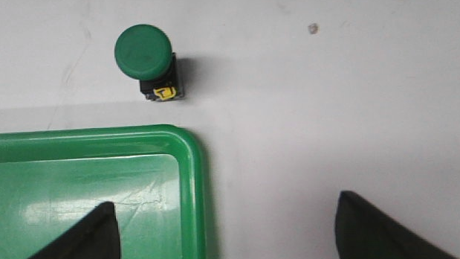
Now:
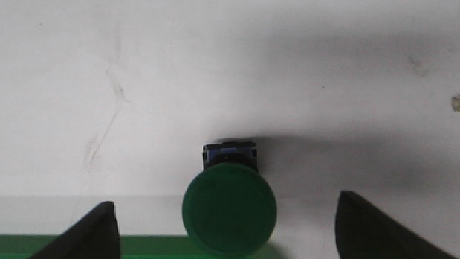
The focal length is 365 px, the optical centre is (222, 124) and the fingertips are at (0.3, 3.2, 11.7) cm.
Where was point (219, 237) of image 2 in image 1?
[136, 63]
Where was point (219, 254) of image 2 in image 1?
[137, 73]
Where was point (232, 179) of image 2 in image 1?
[143, 30]
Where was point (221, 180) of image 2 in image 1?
[137, 30]
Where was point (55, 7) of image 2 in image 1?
out of view
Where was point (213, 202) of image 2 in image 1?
[132, 43]
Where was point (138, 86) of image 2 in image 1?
[101, 30]
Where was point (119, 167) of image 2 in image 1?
[86, 84]
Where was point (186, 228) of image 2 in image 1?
[116, 60]
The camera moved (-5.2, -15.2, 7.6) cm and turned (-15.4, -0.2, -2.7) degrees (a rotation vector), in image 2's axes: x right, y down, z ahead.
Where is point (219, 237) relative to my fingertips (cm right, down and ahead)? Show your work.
Same point in image 1: (136, 63)
Lens distortion: small
Corrected for the turn = (136, 63) rotated by (15.4, 0.2, 2.7) degrees = (135, -50)
Parallax in y = -50 - 237 = -287 px
Pixels from centre = -50 - 124 = -174 px
Depth = (focal length · move down - pixels from centre · move ahead) / parallax = (365 · (-15.2) - (-174) · 7.6) / (-287) = (-5548 - (-1322.4)) / (-287) = -4225.6 / (-287) = 14.7 cm
Right of the camera = (x - centre x) · depth / focal length = (219 - 222) · 14.7 / 365 = -0.1 cm
Down from the camera = (y - centre y) · depth / focal length = (237 - 124) · 14.7 / 365 = 4.6 cm
Offset = (right, down, depth) - fingertips = (-0.1, 4.6, 14.7) - (0.3, 3.2, 11.7) = (-0.4, 1.4, 3.0) cm
Is that point where the fingertips would close? no
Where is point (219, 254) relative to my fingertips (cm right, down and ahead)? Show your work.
Same point in image 1: (137, 73)
Lens distortion: small
Corrected for the turn = (137, 73) rotated by (15.4, 0.2, 2.7) degrees = (137, -38)
Parallax in y = -38 - 254 = -292 px
Pixels from centre = -38 - 124 = -162 px
Depth = (focal length · move down - pixels from centre · move ahead) / parallax = (365 · (-15.2) - (-162) · 7.6) / (-292) = (-5548 - (-1231.2)) / (-292) = -4316.8 / (-292) = 14.8 cm
Right of the camera = (x - centre x) · depth / focal length = (219 - 222) · 14.8 / 365 = -0.1 cm
Down from the camera = (y - centre y) · depth / focal length = (254 - 124) · 14.8 / 365 = 5.3 cm
Offset = (right, down, depth) - fingertips = (-0.1, 5.3, 14.8) - (0.3, 3.2, 11.7) = (-0.4, 2.1, 3.1) cm
Is that point where the fingertips would close? no
